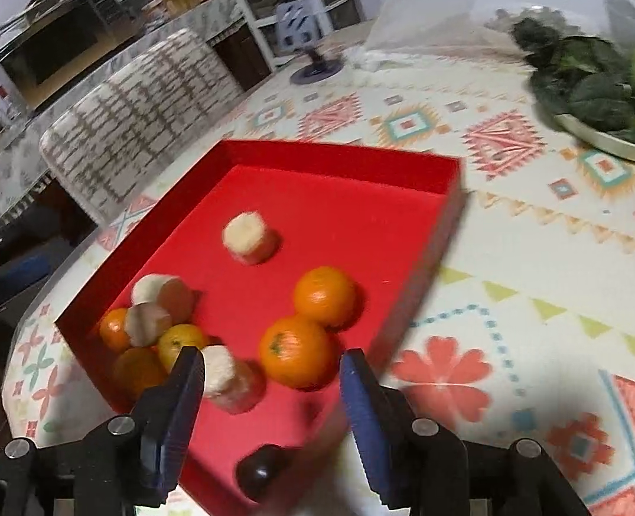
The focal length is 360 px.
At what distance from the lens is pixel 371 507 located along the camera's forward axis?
13.4 cm

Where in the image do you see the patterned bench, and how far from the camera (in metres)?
(142, 115), 0.566 metres

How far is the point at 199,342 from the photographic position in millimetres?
192

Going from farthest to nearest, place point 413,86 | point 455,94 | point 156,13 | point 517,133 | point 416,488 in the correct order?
point 156,13 → point 413,86 → point 455,94 → point 517,133 → point 416,488

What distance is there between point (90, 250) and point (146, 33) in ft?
3.942

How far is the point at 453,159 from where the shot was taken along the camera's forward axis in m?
0.209

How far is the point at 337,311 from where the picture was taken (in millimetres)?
185

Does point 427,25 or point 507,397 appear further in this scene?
point 427,25

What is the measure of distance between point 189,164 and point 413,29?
0.335 metres

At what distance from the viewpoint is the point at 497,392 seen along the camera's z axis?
0.495ft

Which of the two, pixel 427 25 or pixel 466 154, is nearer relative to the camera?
pixel 466 154

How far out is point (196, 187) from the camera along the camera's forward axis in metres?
0.324

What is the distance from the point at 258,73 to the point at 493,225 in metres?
1.569

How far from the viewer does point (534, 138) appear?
0.251m

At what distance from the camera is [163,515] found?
151 millimetres

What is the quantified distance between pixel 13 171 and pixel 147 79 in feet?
2.217

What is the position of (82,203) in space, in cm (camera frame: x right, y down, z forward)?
(-40.3, -9.8, 52.9)

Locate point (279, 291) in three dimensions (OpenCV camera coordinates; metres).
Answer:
(-0.025, 0.021, 0.232)
